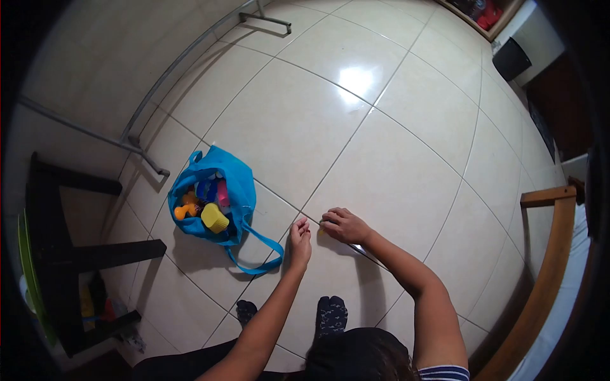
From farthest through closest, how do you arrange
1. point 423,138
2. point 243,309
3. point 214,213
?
point 423,138 → point 243,309 → point 214,213

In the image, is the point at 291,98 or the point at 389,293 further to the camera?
the point at 291,98

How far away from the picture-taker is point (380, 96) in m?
0.55

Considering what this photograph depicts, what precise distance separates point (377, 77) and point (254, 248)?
68.3 centimetres

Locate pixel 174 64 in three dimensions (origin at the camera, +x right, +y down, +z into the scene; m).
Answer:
(-0.410, -0.412, 0.419)

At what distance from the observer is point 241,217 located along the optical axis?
43.1 cm

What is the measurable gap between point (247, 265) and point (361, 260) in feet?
1.07

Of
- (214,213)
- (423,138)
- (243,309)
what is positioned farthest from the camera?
(423,138)

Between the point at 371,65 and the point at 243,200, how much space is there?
629 mm

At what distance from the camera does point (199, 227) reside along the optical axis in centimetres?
42.6

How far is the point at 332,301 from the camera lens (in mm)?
478

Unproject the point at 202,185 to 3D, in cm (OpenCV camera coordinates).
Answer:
(-24.7, -2.0, 43.7)

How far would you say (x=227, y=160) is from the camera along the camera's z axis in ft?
1.53

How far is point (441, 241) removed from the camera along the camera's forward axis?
0.49 meters

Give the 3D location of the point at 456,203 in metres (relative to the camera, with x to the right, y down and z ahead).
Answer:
(0.505, 0.033, 0.495)

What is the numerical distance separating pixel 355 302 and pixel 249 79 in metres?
0.80

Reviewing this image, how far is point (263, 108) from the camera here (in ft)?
1.85

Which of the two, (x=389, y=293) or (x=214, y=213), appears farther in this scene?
(x=389, y=293)

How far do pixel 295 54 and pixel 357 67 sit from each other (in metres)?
0.23

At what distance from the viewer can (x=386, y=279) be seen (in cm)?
49.2

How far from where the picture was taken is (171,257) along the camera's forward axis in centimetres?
53.1

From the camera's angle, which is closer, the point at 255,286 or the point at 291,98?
the point at 255,286

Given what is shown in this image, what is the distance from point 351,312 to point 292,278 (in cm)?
25.9
